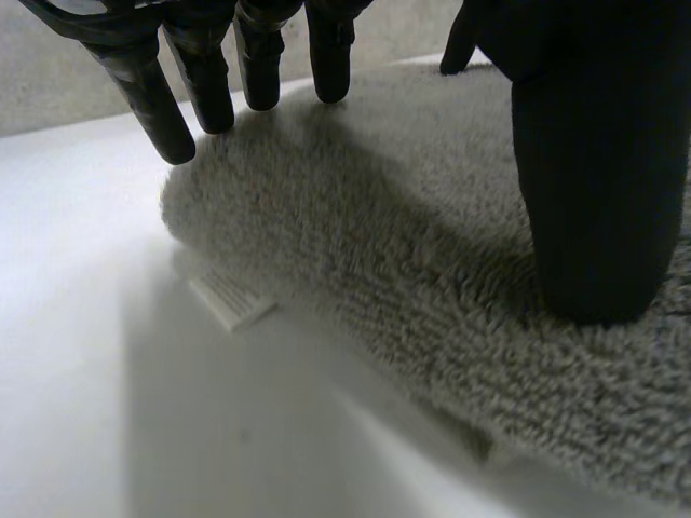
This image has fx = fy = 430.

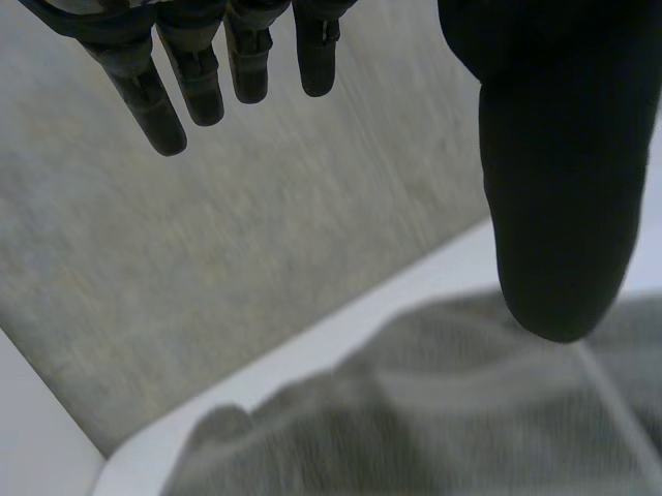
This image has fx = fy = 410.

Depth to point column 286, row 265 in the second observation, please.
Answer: 24 inches.
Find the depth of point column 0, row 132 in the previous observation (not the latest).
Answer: 21 inches.
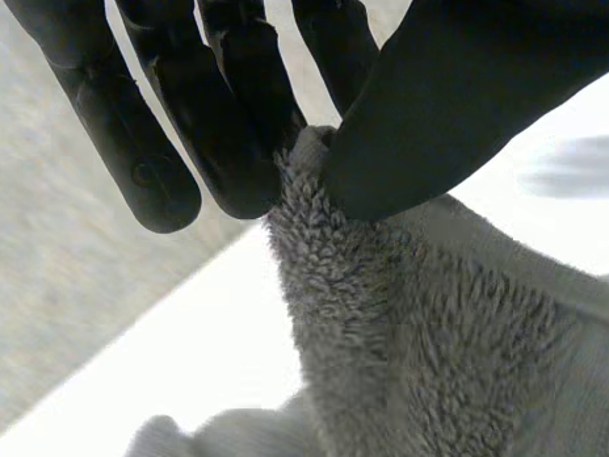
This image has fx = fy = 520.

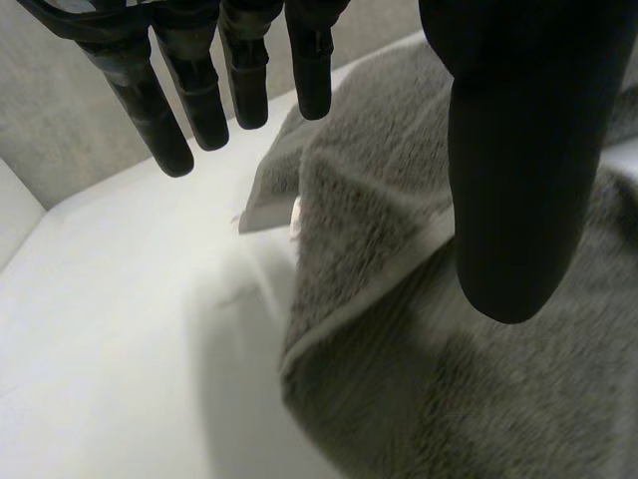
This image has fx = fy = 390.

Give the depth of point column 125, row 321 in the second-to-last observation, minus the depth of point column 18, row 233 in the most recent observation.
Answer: 6 inches.
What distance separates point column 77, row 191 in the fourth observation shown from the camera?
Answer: 27 inches.
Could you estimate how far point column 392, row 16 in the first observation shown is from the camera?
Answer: 28 inches.
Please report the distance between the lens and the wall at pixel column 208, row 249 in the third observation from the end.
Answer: 23 inches.
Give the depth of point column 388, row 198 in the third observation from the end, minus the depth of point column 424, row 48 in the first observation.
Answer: -5 inches.
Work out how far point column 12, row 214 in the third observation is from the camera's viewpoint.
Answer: 25 inches.
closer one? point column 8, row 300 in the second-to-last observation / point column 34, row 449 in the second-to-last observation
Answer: Point column 34, row 449 in the second-to-last observation.
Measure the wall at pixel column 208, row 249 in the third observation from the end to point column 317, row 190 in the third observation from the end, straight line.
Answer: 7 inches.
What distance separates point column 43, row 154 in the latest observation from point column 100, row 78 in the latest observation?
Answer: 6 inches.
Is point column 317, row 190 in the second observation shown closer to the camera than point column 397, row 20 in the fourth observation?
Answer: Yep.
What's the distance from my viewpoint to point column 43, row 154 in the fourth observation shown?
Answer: 26 inches.
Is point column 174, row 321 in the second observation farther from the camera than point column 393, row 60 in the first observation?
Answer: Nope.
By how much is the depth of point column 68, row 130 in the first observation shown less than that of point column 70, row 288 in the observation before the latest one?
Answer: 6 inches.
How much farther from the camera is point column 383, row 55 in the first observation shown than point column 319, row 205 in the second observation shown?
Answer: 5 inches.
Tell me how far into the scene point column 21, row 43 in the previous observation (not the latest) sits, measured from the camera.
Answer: 25 inches.
